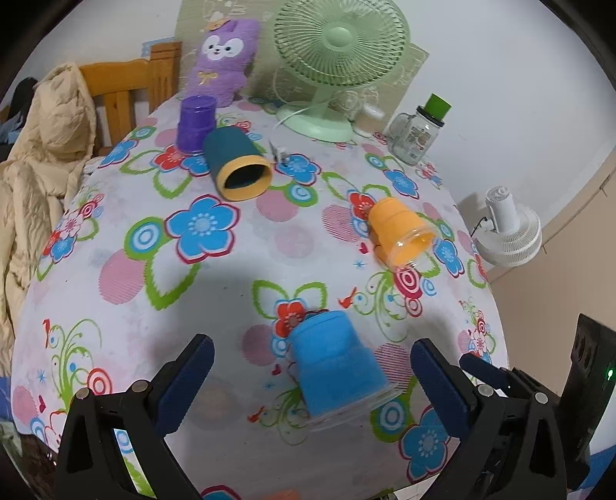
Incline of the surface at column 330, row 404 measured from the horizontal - 50°
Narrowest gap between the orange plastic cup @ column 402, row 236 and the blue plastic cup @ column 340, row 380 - 11.6 centimeters
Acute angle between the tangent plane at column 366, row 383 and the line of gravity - 59°
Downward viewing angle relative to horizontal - 51°
